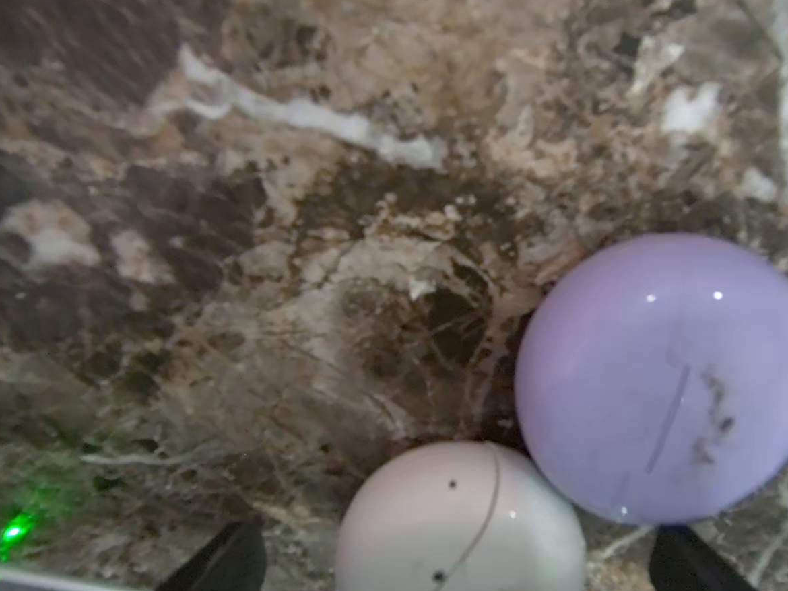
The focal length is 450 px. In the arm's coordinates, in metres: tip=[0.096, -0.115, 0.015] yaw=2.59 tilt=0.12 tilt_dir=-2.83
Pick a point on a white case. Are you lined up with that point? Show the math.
White case: pixel (456, 561)
Where the gripper would land: (457, 547)
Gap right in the image ≈ -0.001 m
Gap up in the image ≈ 0.013 m (measured in the arm's xy plane; from this camera angle, the point appears below the landing spot)
Image right, in the arm's axes = (cos(yaw), sin(yaw)) = (cos(2.59), sin(2.59)) = (-0.852, 0.524)
Image up, in the arm's axes = (-sin(yaw), cos(yaw)) = (-0.524, -0.852)
Move = gap right × image right + gap up × image up = -0.001 × (-0.852, 0.524) + 0.013 × (-0.524, -0.852) = (-0.006, -0.012) m
Target = tip + move = (0.096, -0.115) + (-0.006, -0.012) = (0.090, -0.127) m
Length of the move = √((-0.006)² + (-0.012)²) = 0.013 m
Lined up (within 0.02 m)? 0.013 < 0.02, so yes
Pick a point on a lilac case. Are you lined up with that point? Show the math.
Lilac case: pixel (667, 379)
Where the gripper would land: (457, 547)
Gap right in the image ≈ 0.031 m
Gap up in the image ≈ 0.046 m
Image right, in the arm's axes = (cos(yaw), sin(yaw)) = (cos(2.59), sin(2.59)) = (-0.852, 0.524)
Image up, in the arm's axes = (-sin(yaw), cos(yaw)) = (-0.524, -0.852)
Move = gap right × image right + gap up × image up = 0.031 × (-0.852, 0.524) + 0.046 × (-0.524, -0.852) = (-0.051, -0.023) m
Target = tip + move = (0.096, -0.115) + (-0.051, -0.023) = (0.045, -0.138) m
Length of the move = √((-0.051)² + (-0.023)²) = 0.056 m
Lined up (within 0.02 m)? 0.056 ≥ 0.02, so no
